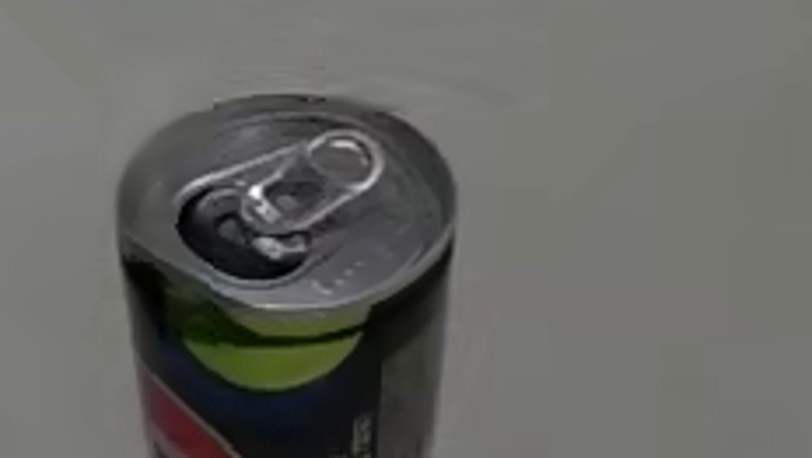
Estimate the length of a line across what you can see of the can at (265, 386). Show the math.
Physical size ≈ 4.7 cm
Endpoints: (141, 386), (435, 386)
Apparent size = 435 - 141 = 294 px
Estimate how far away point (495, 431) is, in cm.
30.7
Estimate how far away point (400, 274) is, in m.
0.20
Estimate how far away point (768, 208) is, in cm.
35.7
